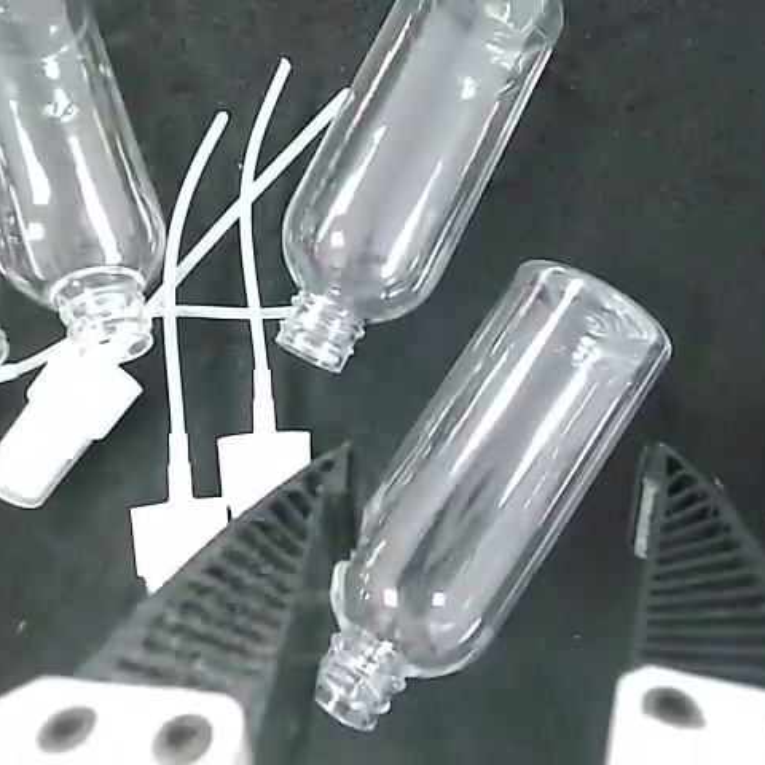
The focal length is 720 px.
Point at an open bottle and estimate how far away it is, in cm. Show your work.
Location: (510, 462)
Opposite edges: (335, 716), (611, 286)
Apparent span = sqrt((611 - 335)**2 + (716 - 286)**2) = 511 px
Actual span ~ 11.0 cm
Depth = focal length * actual span / apparent span = 720 * 11.0 / 511 = 15.5 cm
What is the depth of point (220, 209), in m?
0.21
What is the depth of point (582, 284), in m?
0.16
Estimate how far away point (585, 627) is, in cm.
17.8
